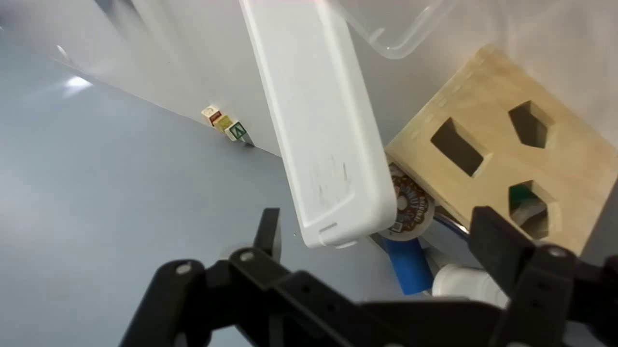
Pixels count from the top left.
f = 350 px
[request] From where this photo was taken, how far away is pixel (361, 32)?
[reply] 21.5 cm.
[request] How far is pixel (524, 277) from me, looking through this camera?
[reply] 9.6 cm.
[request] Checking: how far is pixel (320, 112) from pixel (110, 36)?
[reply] 105.3 cm.
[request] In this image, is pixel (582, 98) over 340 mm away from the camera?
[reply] No.
